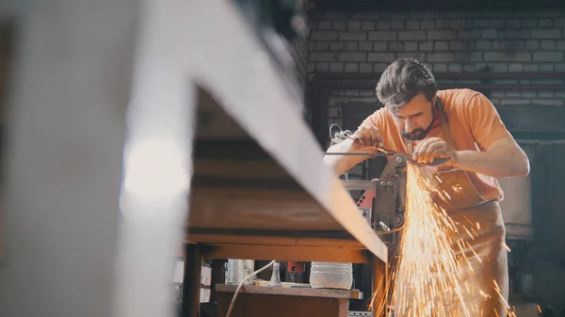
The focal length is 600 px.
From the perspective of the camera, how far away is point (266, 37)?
208cm

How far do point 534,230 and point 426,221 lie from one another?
1159 mm

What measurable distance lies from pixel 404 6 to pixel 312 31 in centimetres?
70

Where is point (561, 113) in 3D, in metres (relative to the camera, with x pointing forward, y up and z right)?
(4.17, 0.31, 1.93)

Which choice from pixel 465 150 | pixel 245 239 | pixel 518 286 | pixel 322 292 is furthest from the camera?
pixel 518 286

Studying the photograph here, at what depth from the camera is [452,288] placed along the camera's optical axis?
3217 millimetres

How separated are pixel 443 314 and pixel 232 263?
1159 millimetres

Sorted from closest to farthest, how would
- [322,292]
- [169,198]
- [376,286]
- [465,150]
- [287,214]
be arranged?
1. [169,198]
2. [287,214]
3. [376,286]
4. [322,292]
5. [465,150]

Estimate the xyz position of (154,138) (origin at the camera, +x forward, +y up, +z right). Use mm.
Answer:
(208, 7, -44)

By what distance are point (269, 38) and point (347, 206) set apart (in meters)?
1.49

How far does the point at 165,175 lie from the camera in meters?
0.22

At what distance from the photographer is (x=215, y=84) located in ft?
0.88

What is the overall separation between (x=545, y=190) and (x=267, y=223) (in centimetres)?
369

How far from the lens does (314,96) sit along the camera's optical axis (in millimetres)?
4430

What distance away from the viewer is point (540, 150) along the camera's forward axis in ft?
13.7

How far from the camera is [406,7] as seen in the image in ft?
14.5

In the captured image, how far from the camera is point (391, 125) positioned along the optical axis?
3.64 meters

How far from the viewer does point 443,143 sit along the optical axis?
3191 mm

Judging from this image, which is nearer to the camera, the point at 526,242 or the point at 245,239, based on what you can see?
the point at 245,239

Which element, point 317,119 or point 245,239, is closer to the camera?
point 245,239

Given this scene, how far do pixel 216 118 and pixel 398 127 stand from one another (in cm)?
334

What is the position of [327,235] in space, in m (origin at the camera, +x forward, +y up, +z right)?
(1.13, -0.14, 0.08)

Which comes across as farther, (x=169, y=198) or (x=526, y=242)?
(x=526, y=242)
